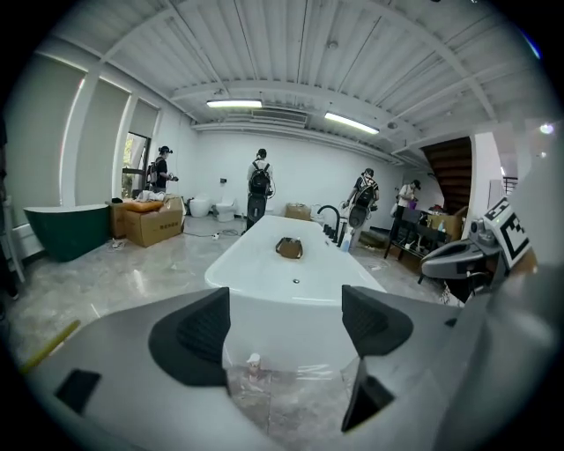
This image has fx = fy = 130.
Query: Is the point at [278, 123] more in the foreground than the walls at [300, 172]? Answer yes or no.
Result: Yes
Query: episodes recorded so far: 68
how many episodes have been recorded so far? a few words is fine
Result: 68 episodes
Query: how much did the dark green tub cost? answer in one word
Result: unknown
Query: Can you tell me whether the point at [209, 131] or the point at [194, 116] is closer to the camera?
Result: The point at [194, 116]
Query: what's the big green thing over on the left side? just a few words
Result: a dark green bathtub
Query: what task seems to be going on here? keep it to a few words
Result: people with backpacks working with bathroom fixtures, maybe recording data
